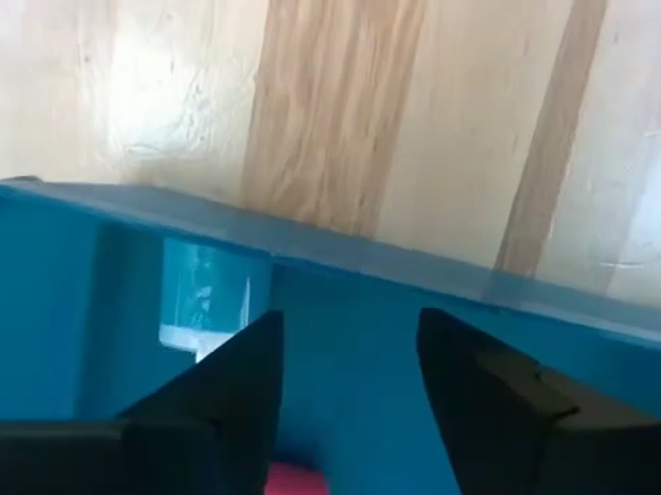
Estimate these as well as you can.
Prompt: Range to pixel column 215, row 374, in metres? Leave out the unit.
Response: 0.070

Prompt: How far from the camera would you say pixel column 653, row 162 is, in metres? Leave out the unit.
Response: 0.153

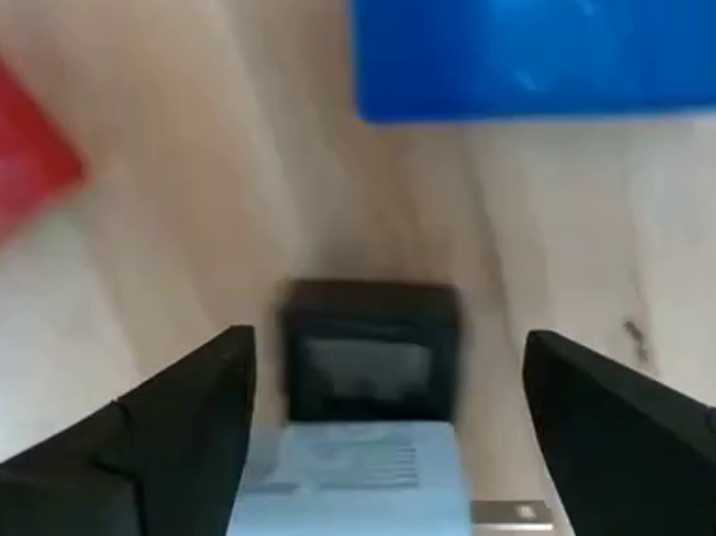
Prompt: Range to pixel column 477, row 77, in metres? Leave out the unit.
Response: 0.092

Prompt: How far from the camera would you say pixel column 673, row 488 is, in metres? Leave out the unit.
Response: 0.068

